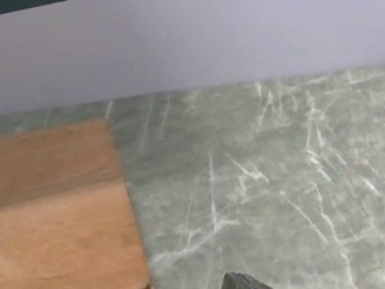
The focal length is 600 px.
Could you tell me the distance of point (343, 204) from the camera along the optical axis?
56.2 centimetres

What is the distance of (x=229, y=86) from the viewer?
690 millimetres

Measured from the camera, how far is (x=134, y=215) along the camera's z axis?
54.2cm

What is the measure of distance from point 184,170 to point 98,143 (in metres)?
0.090

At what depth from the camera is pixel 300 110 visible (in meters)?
0.660

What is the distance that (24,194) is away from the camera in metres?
0.540

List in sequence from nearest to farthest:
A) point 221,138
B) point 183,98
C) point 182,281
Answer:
point 182,281
point 221,138
point 183,98

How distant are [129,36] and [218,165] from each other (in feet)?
0.537

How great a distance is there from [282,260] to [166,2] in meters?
0.279

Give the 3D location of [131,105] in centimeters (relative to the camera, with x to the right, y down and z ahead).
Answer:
(-6.9, -4.3, 66.3)

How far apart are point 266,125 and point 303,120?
0.126 feet

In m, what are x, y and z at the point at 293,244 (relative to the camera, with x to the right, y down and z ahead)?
(0.083, 0.085, 0.525)

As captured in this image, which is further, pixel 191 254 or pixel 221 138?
pixel 221 138

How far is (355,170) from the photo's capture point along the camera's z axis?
0.595 meters

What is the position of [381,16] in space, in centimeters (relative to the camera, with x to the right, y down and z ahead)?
(18.8, -12.8, 68.3)

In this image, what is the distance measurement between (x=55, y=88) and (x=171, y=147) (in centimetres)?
14.7

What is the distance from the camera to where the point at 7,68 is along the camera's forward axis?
62.0 centimetres

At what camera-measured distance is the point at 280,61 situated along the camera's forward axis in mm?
692

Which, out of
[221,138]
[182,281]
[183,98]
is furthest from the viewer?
[183,98]

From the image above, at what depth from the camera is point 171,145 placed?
614 mm

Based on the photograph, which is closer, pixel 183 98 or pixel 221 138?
pixel 221 138

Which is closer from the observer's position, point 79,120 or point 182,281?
point 182,281

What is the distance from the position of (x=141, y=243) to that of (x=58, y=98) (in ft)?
0.752
